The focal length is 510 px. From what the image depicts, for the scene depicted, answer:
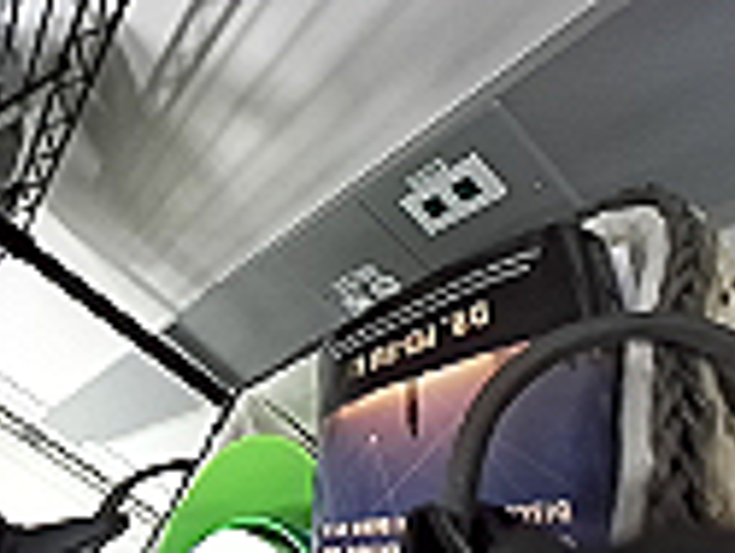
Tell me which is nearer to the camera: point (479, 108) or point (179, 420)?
point (479, 108)

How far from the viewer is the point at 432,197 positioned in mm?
354

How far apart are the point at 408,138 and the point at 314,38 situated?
9.5 centimetres

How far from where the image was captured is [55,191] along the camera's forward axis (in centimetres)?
63.4

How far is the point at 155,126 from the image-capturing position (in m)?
0.484

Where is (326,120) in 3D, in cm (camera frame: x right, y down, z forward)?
(-3.2, -12.0, 39.8)

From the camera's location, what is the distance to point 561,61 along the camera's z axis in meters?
0.269

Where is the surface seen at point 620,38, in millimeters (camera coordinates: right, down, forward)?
(124, -117, 252)

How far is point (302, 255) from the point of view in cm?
46.1

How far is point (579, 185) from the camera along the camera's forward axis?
310mm

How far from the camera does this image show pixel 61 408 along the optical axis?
4.092ft

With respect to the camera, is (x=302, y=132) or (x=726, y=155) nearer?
(x=726, y=155)

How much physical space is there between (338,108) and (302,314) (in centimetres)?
21.7

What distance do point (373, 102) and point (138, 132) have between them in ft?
0.863

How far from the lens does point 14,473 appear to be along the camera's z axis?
247.2 centimetres

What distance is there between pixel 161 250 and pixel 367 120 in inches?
14.14

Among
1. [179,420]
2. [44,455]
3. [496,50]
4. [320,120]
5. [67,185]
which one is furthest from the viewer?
[44,455]

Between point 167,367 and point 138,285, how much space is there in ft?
0.411

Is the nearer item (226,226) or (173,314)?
(226,226)

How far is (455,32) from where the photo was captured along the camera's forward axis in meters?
0.311

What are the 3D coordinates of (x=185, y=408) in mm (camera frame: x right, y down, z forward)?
(-352, 255, 987)

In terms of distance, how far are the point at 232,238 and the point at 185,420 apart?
0.622m

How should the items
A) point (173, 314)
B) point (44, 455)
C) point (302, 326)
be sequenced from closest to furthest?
point (302, 326), point (173, 314), point (44, 455)
